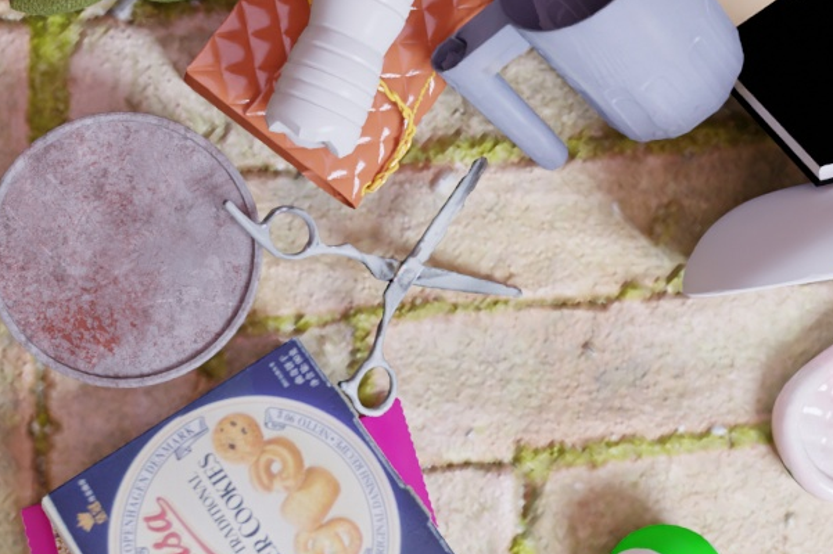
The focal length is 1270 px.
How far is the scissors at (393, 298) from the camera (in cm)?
62.7
